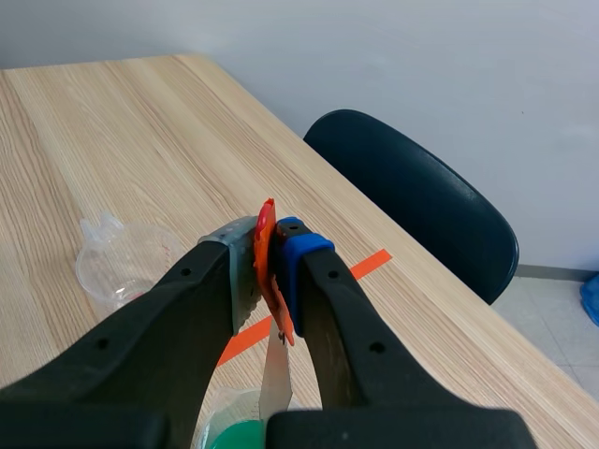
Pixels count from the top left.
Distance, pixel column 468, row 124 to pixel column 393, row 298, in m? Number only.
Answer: 0.738
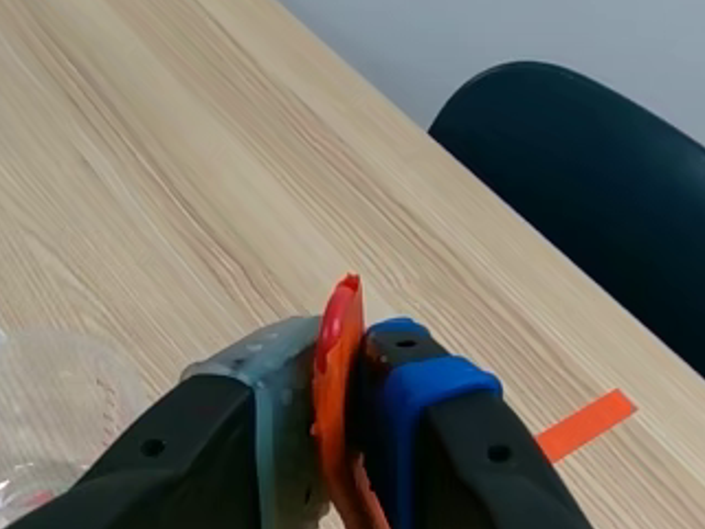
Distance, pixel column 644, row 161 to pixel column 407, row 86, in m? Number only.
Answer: 0.418
